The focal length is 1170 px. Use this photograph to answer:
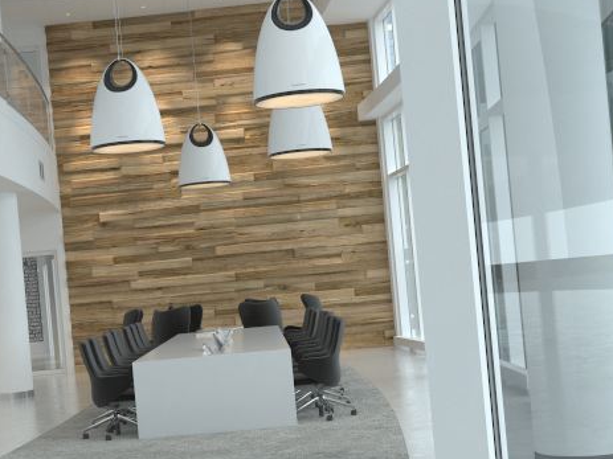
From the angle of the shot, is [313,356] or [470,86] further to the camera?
[313,356]

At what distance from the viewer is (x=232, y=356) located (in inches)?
433

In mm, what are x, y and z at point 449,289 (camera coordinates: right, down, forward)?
(330, 139, 2748)

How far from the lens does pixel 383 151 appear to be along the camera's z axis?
22.2 meters

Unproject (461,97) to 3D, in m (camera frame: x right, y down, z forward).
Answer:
(0.35, -0.30, 2.72)

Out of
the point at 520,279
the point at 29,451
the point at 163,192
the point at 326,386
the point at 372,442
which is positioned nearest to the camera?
the point at 520,279

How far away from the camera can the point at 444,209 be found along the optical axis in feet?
9.03

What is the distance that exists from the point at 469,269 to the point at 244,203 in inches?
777

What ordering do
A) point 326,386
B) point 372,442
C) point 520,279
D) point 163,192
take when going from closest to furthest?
1. point 520,279
2. point 372,442
3. point 326,386
4. point 163,192

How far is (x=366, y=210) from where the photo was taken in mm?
22345

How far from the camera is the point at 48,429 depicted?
12561 mm

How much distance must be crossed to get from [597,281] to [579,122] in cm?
34

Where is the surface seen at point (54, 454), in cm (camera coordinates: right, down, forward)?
(-225, 201, 1031)

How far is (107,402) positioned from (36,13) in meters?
12.2

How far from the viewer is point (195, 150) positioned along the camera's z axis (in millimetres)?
19167

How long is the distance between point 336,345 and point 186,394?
1525mm

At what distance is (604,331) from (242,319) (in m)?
15.6

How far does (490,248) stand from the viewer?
8.81 feet

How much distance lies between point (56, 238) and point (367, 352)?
20.9 feet

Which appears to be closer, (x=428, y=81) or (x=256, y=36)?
(x=428, y=81)

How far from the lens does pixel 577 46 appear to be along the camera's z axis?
8.28ft

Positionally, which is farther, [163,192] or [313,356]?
[163,192]

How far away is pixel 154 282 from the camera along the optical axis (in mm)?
22241
